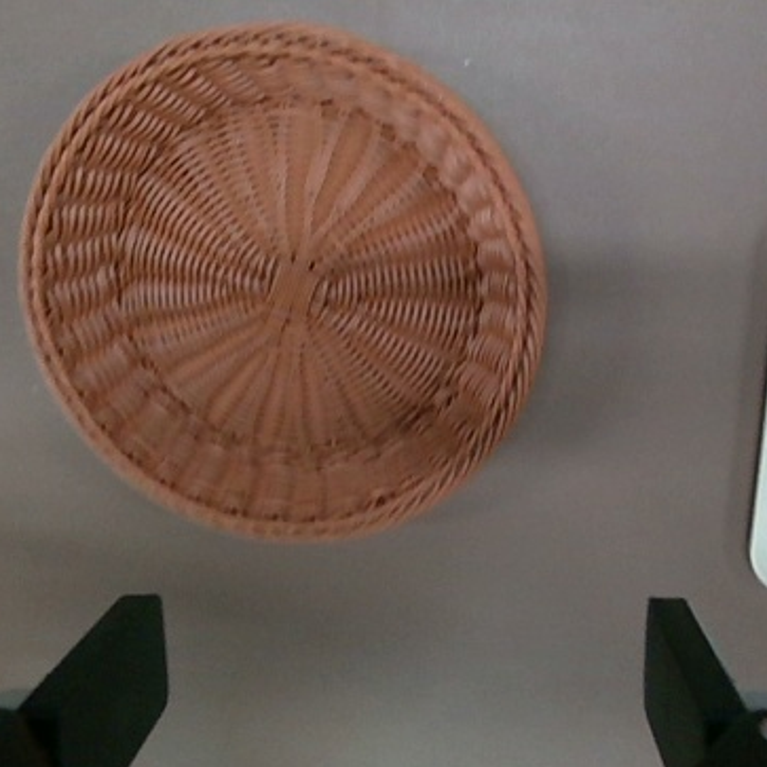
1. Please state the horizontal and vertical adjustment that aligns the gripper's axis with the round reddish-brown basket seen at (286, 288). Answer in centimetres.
left by 9.8, then up by 3.2
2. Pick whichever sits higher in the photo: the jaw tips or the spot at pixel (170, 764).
the jaw tips
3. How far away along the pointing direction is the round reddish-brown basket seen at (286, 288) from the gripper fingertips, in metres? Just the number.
0.342
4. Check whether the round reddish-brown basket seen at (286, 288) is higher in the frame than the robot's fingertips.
yes
